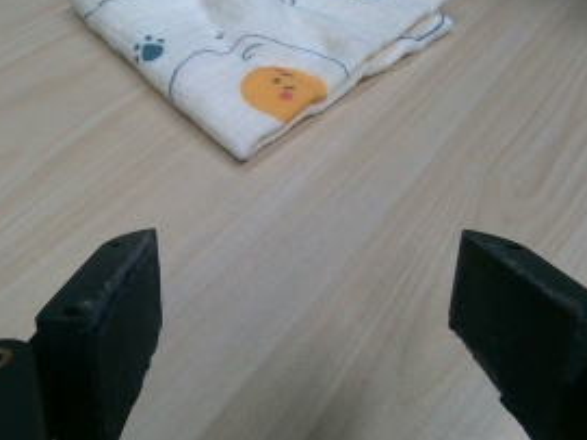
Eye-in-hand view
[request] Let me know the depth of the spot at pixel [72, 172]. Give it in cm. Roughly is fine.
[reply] Roughly 18 cm.
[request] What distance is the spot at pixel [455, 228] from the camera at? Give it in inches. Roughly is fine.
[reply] Roughly 7 in.
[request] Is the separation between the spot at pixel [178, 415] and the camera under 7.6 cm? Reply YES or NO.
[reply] NO.
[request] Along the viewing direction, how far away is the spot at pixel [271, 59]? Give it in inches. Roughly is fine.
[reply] Roughly 8 in.
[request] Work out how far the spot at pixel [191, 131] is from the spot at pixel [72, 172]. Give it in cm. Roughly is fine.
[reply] Roughly 5 cm.
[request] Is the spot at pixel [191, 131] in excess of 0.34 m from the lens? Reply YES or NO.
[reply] NO.
